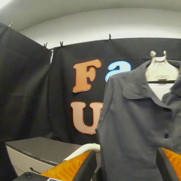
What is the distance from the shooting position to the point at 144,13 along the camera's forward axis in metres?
1.678

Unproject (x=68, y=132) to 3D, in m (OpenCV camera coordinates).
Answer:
(-0.239, 0.456, 1.185)

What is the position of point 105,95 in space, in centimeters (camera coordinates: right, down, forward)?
(5.4, 1.9, 44.6)

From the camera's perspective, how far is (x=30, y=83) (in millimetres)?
1106

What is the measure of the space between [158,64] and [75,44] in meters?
1.180

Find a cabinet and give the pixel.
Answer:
(37,153)

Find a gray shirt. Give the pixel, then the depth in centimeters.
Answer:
(162, 129), 32.1 centimeters

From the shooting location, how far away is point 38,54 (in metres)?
1.230

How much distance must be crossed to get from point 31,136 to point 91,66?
91.3cm

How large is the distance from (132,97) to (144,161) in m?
0.244

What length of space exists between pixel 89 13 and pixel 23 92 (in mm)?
1981

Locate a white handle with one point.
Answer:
(82,151)

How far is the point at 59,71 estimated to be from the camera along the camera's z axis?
4.394 ft

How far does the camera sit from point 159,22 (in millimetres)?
1548

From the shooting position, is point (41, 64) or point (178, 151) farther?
point (41, 64)

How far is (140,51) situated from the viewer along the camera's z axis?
1.076 metres

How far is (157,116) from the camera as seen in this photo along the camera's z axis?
339 mm

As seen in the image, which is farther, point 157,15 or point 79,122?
point 157,15

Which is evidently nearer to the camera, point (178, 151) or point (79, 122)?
point (178, 151)

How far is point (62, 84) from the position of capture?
4.265 ft
